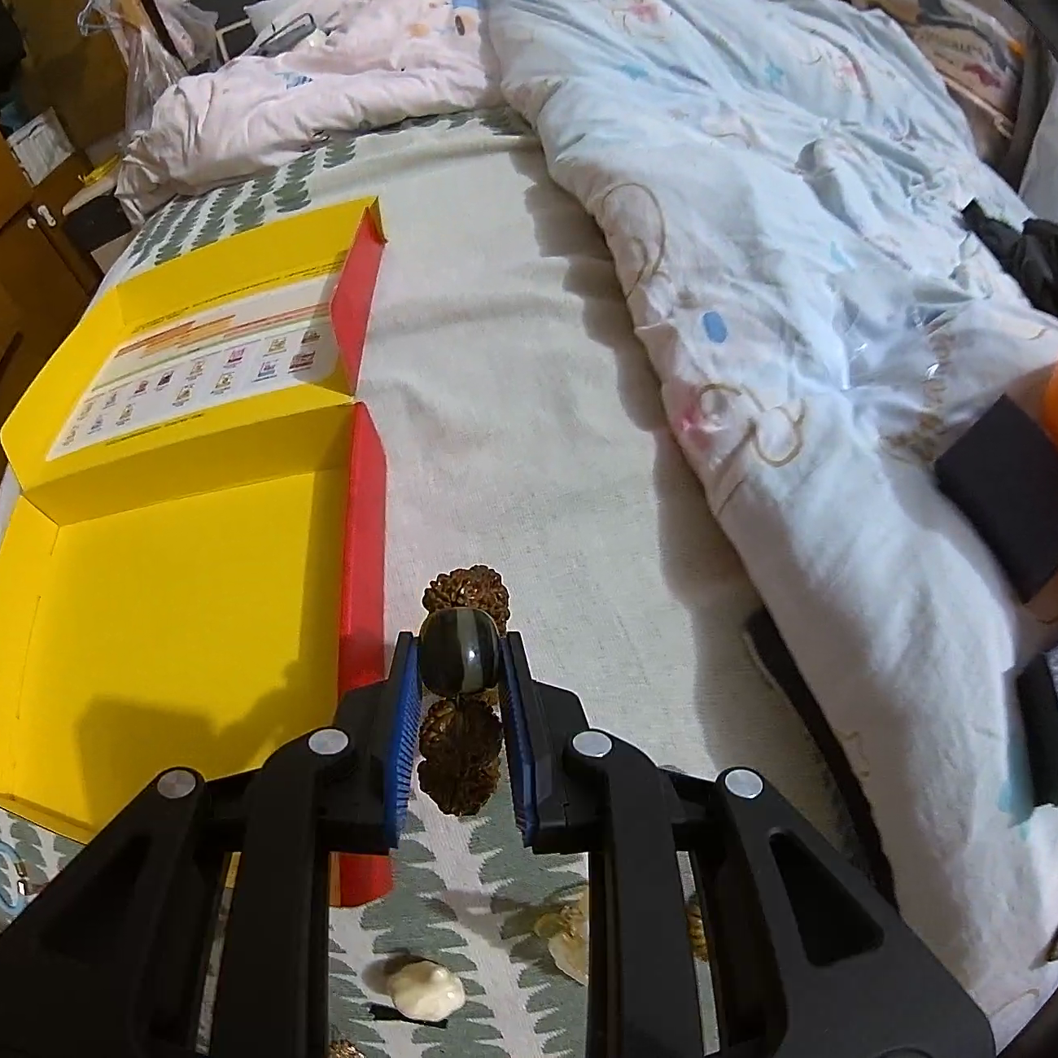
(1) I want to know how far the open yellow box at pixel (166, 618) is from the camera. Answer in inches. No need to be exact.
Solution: 11 inches
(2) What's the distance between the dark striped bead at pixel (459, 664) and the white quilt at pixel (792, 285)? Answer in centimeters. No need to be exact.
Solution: 32 centimeters
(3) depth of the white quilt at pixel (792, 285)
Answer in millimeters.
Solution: 248 millimeters
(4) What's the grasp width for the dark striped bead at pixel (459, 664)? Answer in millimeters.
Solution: 18 millimeters
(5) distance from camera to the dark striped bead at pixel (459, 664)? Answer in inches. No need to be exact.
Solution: 4 inches
